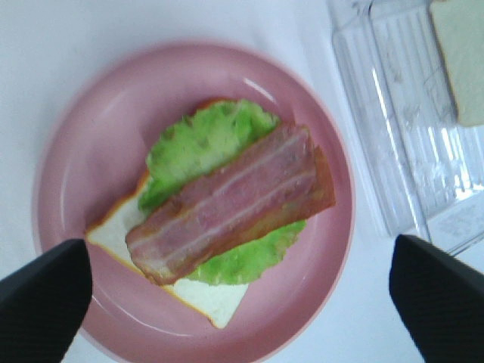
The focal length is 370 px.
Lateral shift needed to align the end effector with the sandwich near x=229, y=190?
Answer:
left: 0.5cm
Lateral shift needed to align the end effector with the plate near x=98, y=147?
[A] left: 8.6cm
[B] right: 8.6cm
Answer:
A
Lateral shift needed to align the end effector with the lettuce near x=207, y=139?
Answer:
left: 1.9cm
